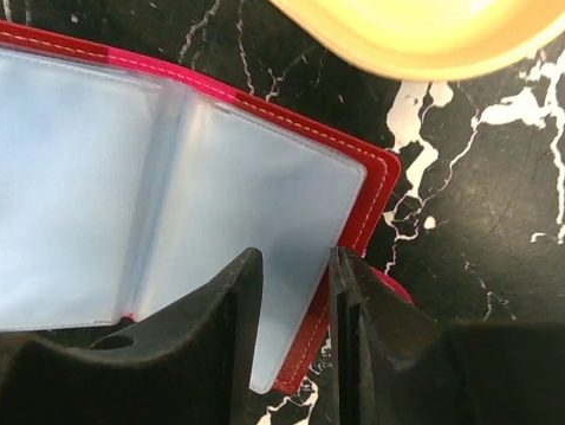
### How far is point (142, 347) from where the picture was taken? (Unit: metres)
Relative to the camera, point (142, 347) sits at a depth of 0.071 m.

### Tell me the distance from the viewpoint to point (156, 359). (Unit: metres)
Point (156, 359) appears at a camera distance of 0.050 m.

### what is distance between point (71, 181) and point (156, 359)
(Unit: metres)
The real-world distance between point (71, 181) and point (156, 359) is approximately 0.117 m.

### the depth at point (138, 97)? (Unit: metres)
From where the picture was taken, point (138, 97) is about 0.147 m away.

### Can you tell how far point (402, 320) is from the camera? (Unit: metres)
From where the picture was taken, point (402, 320) is about 0.084 m away.

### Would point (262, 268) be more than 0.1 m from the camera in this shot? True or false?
true

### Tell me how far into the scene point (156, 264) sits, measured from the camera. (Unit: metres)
Seen from the camera, point (156, 264) lies at a depth of 0.174 m.

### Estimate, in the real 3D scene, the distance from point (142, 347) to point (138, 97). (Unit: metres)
In the real scene, point (142, 347) and point (138, 97) are separated by 0.097 m, point to point.

